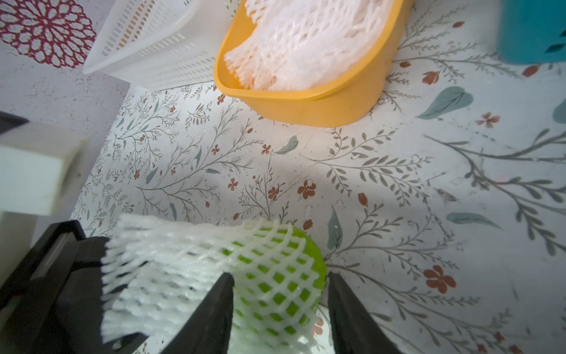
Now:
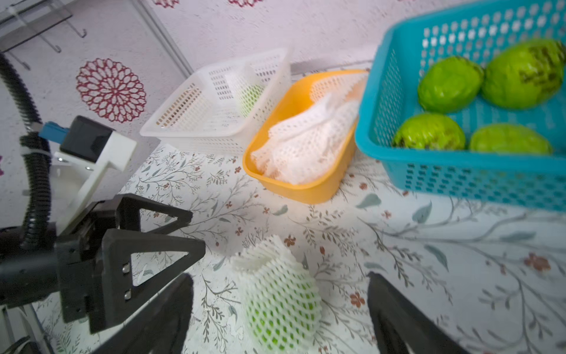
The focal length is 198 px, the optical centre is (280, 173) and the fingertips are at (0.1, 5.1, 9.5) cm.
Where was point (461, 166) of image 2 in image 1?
out of view
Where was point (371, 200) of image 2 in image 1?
[450, 99]
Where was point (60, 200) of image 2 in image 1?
out of view
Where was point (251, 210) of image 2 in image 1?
[245, 153]
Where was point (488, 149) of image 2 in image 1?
out of view
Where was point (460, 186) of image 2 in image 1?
out of view
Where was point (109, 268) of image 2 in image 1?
out of view
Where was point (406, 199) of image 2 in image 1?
[535, 82]
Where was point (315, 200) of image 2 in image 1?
[342, 119]
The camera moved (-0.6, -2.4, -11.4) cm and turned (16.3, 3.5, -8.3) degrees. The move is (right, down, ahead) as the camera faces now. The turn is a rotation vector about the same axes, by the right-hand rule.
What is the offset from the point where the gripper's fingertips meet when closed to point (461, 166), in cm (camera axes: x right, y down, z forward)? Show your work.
Same point in image 1: out of view, so can't triangulate
Depth ~ 15.7 cm
Right of the camera = (x - centre x) * depth / focal length = (461 - 280) * 15.7 / 198 = 14.4 cm
Down from the camera = (y - centre y) * depth / focal length = (166 - 173) * 15.7 / 198 = -0.6 cm
Offset = (right, down, depth) - fingertips = (14.4, -0.6, 15.7) - (0.1, 5.1, 9.5) = (14.3, -5.7, 6.2) cm
Between the fingers? no
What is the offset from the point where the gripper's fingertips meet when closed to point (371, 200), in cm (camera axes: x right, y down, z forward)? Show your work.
Same point in image 1: (450, 99)
Lens distortion: small
Without the rotation = (450, 99) rotated by (-16.3, -3.5, 8.3) degrees = (427, 182)
Shift in x = 427 - 371 = 56 px
Pixels from centre = 427 - 280 = 147 px
Depth = (focal length * move right - pixels from centre * move ahead) / shift = (198 * (-0.6) - 147 * (-11.4)) / 56 = (-118.8 - (-1675.8)) / 56 = 1557 / 56 = 27.8 cm
Right of the camera ~ 12.8 cm
Down from the camera ~ 3.5 cm
Offset = (right, down, depth) - fingertips = (12.8, 3.5, 27.8) - (0.1, 5.1, 9.5) = (12.7, -1.6, 18.3) cm
Between the fingers? no
